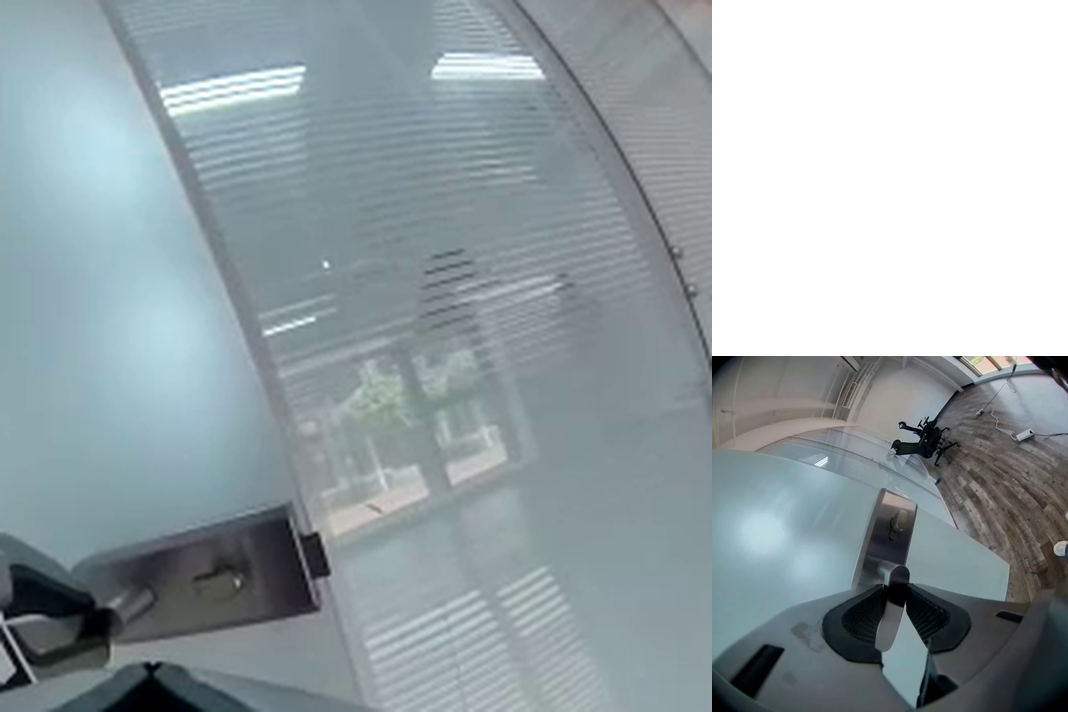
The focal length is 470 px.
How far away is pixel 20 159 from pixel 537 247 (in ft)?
3.20

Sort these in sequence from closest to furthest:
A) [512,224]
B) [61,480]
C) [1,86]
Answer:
[61,480] < [1,86] < [512,224]

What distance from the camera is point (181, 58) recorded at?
0.81 m

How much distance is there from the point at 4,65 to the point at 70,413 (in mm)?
703

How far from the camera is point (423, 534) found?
0.76m

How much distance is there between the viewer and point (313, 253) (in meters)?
0.80

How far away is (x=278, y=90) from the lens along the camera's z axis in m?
0.87

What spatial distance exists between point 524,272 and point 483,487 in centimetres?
41.7

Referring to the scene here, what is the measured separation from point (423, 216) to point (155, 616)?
81.7 cm

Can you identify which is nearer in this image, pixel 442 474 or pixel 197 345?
pixel 197 345

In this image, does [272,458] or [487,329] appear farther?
[487,329]

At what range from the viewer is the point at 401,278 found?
860 mm

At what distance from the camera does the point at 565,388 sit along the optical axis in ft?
3.15

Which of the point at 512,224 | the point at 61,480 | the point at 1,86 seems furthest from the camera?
the point at 512,224

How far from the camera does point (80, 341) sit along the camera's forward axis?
2.011ft

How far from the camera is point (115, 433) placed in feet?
1.98

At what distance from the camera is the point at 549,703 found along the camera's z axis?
2.634 ft

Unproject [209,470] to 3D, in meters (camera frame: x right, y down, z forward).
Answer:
(-0.202, 0.164, 0.648)

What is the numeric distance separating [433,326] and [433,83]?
0.56 meters

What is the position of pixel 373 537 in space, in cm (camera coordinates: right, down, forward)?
(3.8, 27.3, 72.5)

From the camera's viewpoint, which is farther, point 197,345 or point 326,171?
point 326,171

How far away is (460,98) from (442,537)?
0.89 metres

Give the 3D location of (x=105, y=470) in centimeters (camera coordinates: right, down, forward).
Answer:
(-34.0, 15.9, 58.4)
